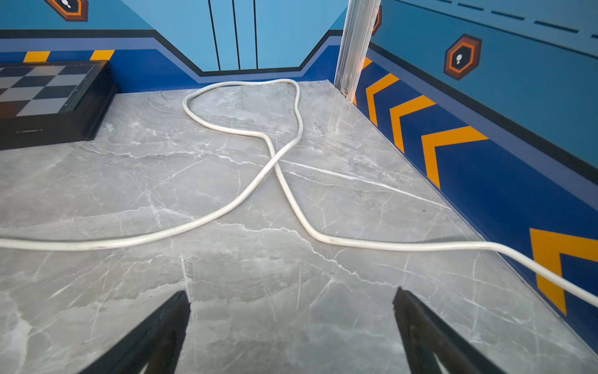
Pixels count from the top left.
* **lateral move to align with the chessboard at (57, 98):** Left: 289 mm.
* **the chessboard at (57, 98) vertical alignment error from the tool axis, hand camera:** Up: 60 mm.
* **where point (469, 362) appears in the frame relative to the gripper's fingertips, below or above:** Below.
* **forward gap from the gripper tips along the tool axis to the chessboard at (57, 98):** 206 mm.
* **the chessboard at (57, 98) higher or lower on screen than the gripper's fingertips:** Higher.
